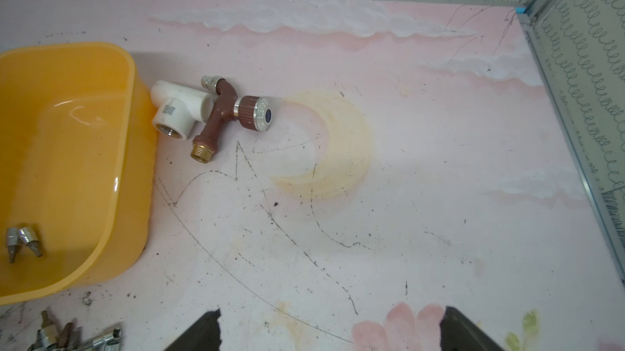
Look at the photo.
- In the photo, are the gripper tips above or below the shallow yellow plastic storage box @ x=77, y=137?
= below
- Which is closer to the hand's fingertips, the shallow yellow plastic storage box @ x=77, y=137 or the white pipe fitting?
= white pipe fitting
